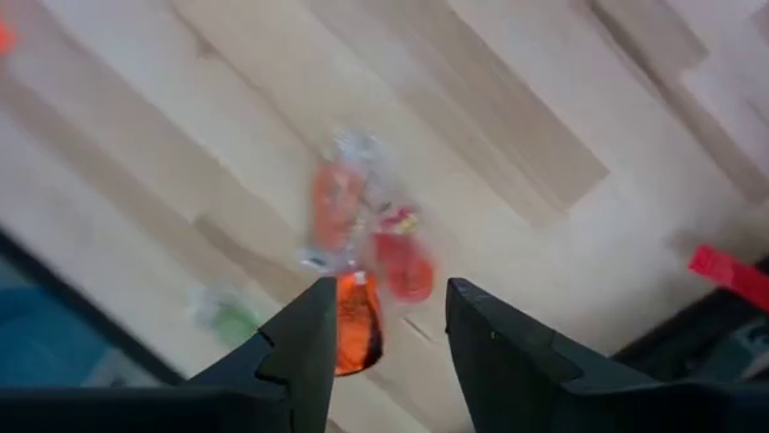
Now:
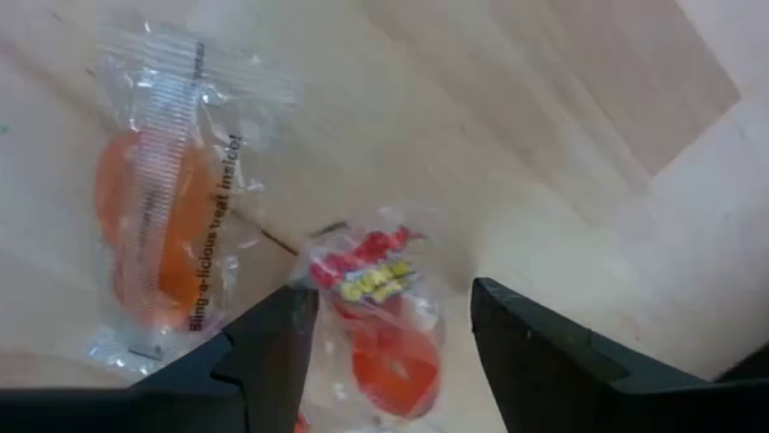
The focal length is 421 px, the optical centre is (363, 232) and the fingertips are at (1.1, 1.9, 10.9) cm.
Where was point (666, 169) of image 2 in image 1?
[574, 206]
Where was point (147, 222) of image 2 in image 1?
[333, 200]
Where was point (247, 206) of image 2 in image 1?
[366, 196]
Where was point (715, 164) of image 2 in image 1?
[602, 206]
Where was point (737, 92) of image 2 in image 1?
[607, 169]
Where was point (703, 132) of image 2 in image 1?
[593, 187]
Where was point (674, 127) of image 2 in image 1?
[575, 184]
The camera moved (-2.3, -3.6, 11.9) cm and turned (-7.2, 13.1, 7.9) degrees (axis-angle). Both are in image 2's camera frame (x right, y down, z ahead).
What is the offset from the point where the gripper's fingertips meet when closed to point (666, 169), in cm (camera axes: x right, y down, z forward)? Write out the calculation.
In image 1: (574, 206)
Lens distortion: small
Corrected for the turn = (574, 206) rotated by (7.2, -13.1, -7.9) degrees = (459, 136)
Parallax in x = 459 - 666 = -207 px
Pixels from centre = 459 - 363 = 96 px
Depth = (focal length * move right - pixels from centre * move ahead) / parallax = (421 * (-2.3) - 96 * 11.9) / (-207) = (-968.3 - 1142.4) / (-207) = -2110.7 / (-207) = 10.2 cm
Right of the camera = (x - centre x) * depth / focal length = (666 - 363) * 10.2 / 421 = 7.3 cm
Down from the camera = (y - centre y) * depth / focal length = (169 - 232) * 10.2 / 421 = -1.5 cm
Offset = (right, down, depth) - fingertips = (7.3, -1.5, 10.2) - (1.1, 1.9, 10.9) = (6.2, -3.4, -0.7) cm
Between the fingers? no
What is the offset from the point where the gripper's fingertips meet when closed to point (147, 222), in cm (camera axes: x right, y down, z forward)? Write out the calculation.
In image 1: (333, 200)
Lens distortion: small
Corrected for the turn = (333, 200) rotated by (7.2, -13.1, -7.9) degrees = (223, 155)
Parallax in x = 223 - 147 = 76 px
Pixels from centre = 223 - 363 = -140 px
Depth = (focal length * move right - pixels from centre * move ahead) / parallax = (421 * (-2.3) - (-140) * 11.9) / 76 = (-968.3 - (-1666)) / 76 = 697.7 / 76 = 9.2 cm
Right of the camera = (x - centre x) * depth / focal length = (147 - 363) * 9.2 / 421 = -4.7 cm
Down from the camera = (y - centre y) * depth / focal length = (222 - 232) * 9.2 / 421 = -0.2 cm
Offset = (right, down, depth) - fingertips = (-4.7, -0.2, 9.2) - (1.1, 1.9, 10.9) = (-5.8, -2.1, -1.7) cm
Between the fingers? no
